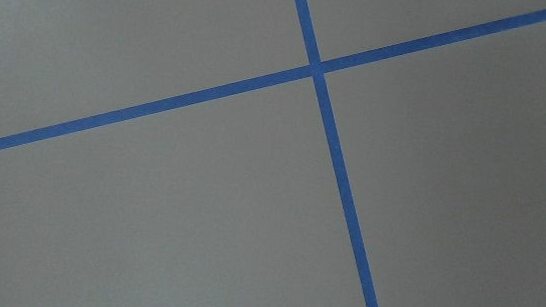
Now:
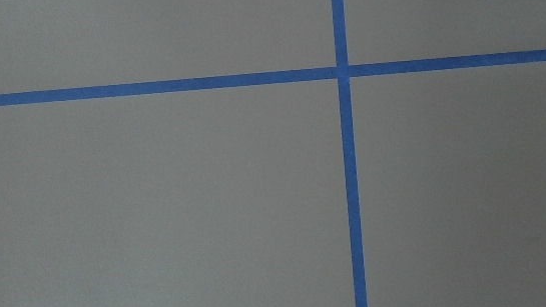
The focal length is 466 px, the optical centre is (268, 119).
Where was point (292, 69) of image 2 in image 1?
[266, 74]
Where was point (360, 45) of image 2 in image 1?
[329, 40]
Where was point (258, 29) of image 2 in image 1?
[228, 39]
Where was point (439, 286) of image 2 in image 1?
[443, 265]
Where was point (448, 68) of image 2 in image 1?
[419, 50]
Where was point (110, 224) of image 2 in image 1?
[112, 252]
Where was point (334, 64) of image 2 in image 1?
[306, 63]
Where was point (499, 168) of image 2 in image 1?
[484, 140]
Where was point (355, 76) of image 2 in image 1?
[329, 71]
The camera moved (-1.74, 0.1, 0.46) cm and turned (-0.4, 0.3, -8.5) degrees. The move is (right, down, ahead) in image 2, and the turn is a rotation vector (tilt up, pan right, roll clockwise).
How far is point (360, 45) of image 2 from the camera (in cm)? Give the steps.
In image 1: (329, 40)
Lens distortion: small
Corrected for the turn = (329, 40) rotated by (0.4, -0.3, 8.5) degrees = (338, 46)
Shift in x = 338 - 360 = -22 px
Pixels from centre = 338 - 268 = 70 px
Depth = (focal length · move right - pixels from centre · move ahead) / shift = (466 · (-1.74) - 70 · 0.46) / (-22) = (-810.84 - 32.2) / (-22) = -843.04 / (-22) = 38.3 cm
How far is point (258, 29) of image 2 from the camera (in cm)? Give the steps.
In image 1: (228, 39)
Lens distortion: small
Corrected for the turn = (228, 39) rotated by (0.4, -0.3, 8.5) degrees = (238, 30)
Shift in x = 238 - 258 = -20 px
Pixels from centre = 238 - 268 = -30 px
Depth = (focal length · move right - pixels from centre · move ahead) / shift = (466 · (-1.74) - (-30) · 0.46) / (-20) = (-810.84 - (-13.8)) / (-20) = -797.04 / (-20) = 39.9 cm
